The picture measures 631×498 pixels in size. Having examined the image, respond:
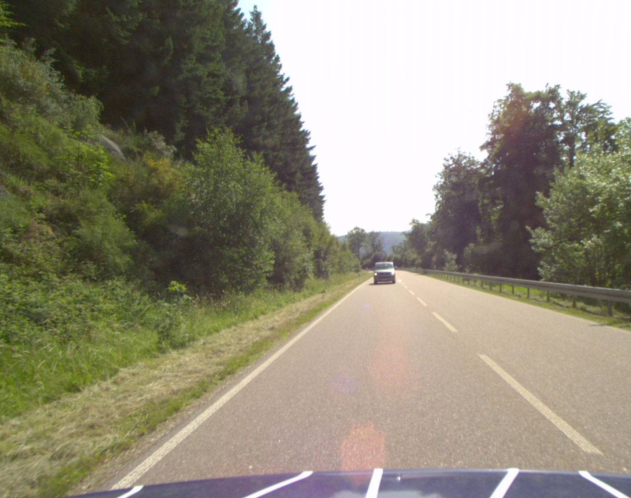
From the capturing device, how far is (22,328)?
769 centimetres

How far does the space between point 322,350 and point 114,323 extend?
4868mm

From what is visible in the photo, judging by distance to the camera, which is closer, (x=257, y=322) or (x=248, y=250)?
(x=257, y=322)

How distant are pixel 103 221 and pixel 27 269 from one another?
8.00 ft

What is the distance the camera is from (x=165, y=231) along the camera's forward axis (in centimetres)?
1528

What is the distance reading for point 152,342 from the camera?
9.39m

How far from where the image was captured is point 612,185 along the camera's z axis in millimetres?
11830

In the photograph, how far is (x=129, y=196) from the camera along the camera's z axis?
16032 millimetres

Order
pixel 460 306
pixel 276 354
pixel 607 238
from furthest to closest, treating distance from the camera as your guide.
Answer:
pixel 607 238, pixel 460 306, pixel 276 354

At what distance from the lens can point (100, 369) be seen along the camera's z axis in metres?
6.62

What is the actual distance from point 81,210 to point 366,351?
9.90m

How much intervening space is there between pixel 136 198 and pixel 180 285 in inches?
177

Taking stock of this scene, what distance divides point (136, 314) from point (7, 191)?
16.1 ft

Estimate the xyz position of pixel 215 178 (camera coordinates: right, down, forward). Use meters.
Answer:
(-3.41, -2.51, 15.49)

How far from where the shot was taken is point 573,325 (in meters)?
9.35

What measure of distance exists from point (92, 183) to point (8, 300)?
6266 millimetres

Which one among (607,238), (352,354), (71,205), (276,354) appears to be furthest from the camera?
(607,238)

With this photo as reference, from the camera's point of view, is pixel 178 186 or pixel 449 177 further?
pixel 449 177

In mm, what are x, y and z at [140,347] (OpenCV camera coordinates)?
(-3329, 1978, 8507)

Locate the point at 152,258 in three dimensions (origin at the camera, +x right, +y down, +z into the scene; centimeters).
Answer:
(-519, 36, 1437)

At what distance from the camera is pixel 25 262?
10.1 m

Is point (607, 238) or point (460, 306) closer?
point (460, 306)

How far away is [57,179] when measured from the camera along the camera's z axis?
13.3 metres
